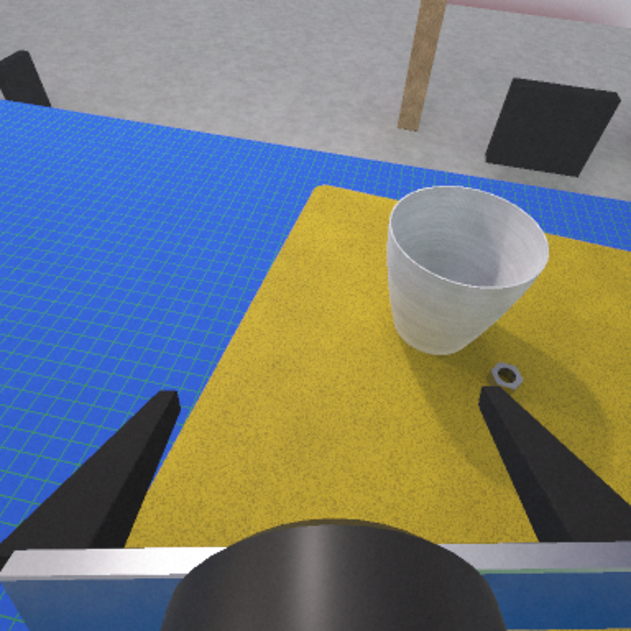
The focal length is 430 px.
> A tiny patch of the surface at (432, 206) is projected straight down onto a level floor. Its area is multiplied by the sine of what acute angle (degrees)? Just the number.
7
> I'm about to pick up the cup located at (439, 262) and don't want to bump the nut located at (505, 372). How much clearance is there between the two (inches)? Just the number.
0.9
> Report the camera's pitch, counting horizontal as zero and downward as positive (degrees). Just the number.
50
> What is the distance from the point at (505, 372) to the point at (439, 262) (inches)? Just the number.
3.7
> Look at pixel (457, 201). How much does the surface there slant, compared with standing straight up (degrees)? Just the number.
6
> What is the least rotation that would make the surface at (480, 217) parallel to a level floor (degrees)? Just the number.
82
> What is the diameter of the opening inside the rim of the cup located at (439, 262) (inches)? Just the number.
3.7
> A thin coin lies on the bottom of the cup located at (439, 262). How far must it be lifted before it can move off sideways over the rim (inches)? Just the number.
3.4
